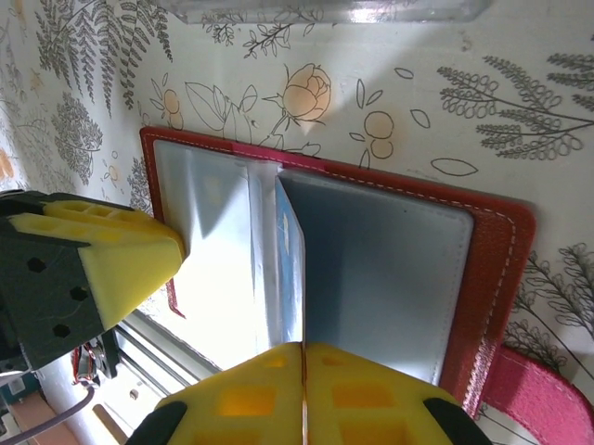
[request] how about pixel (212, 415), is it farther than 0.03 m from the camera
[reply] yep
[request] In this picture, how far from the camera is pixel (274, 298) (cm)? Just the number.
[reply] 15.5
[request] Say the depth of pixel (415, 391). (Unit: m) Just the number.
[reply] 0.065
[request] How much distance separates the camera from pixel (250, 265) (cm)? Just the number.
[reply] 15.7
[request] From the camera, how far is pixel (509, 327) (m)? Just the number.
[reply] 0.096
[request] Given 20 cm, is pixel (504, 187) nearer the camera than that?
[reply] yep
